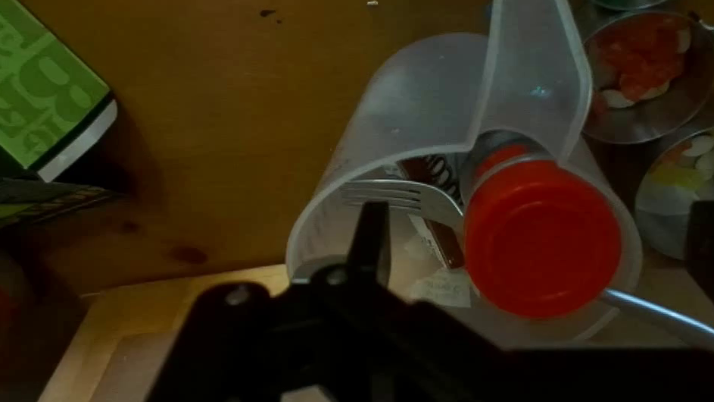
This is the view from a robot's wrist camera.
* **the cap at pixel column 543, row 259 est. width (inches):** 2.0
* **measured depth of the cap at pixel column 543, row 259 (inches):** 7.3
